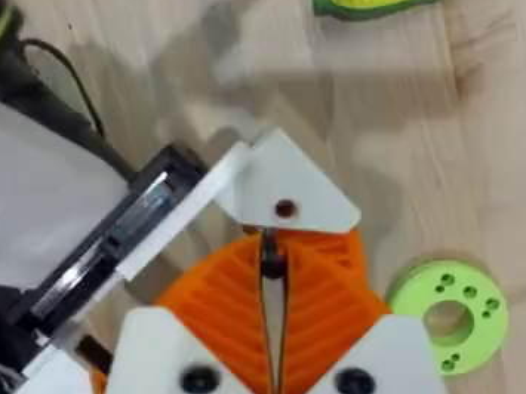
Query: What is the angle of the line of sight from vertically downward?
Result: 11°
